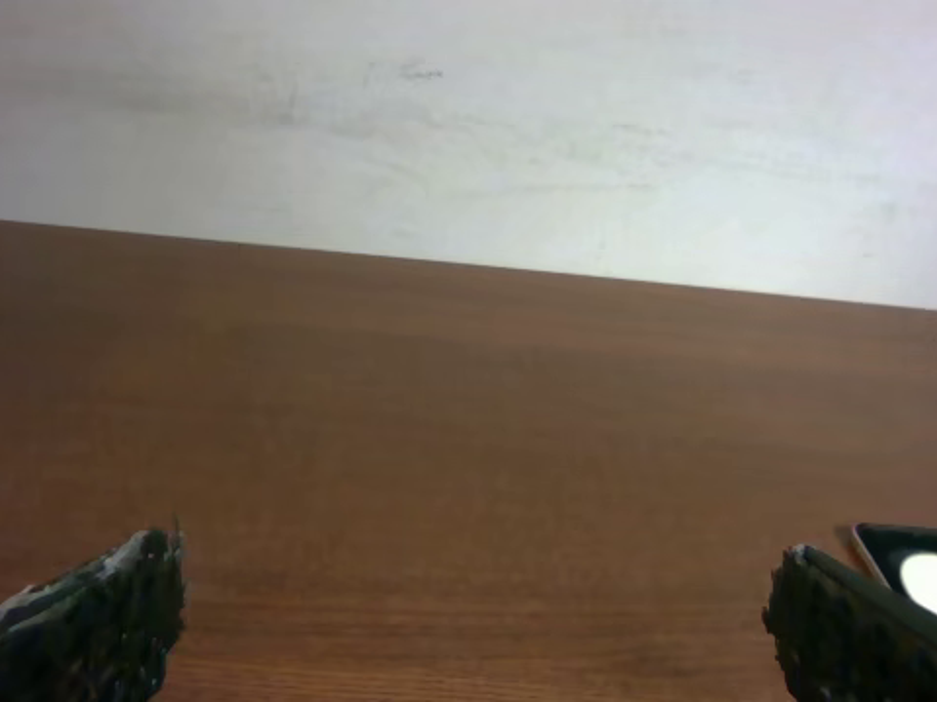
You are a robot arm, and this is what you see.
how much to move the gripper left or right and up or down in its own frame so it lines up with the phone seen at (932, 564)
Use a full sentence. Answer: Aligning the claw with the phone seen at (932, 564) in the gripper's frame takes 23.8 centimetres to the right and 17.8 centimetres down.
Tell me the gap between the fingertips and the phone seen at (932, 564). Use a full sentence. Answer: The distance separating the phone seen at (932, 564) from the fingertips is 34.8 centimetres.
